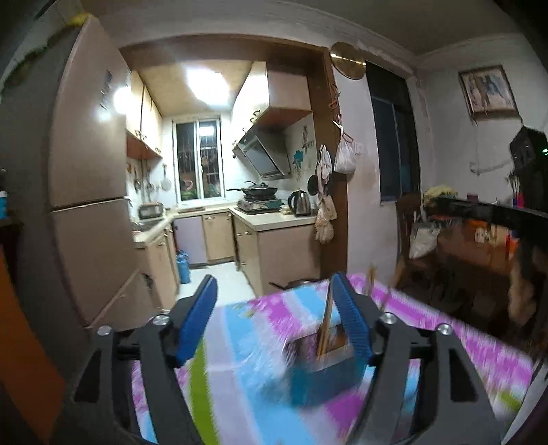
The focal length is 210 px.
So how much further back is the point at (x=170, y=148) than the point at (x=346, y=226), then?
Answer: 1.40 m
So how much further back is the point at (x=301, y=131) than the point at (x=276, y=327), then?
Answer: 1.28 m
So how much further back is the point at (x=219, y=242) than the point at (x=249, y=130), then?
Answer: 0.87 m
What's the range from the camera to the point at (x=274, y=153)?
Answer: 2.06 m
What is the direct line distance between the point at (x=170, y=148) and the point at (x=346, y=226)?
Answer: 2.81 m
